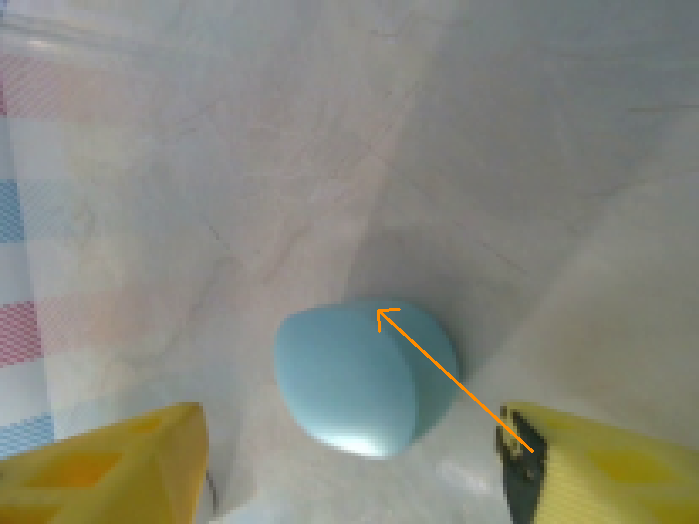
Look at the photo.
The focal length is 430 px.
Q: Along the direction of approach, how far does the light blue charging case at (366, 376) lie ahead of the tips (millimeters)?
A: 18 mm
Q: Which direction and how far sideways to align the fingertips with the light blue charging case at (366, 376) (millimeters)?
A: right: 4 mm
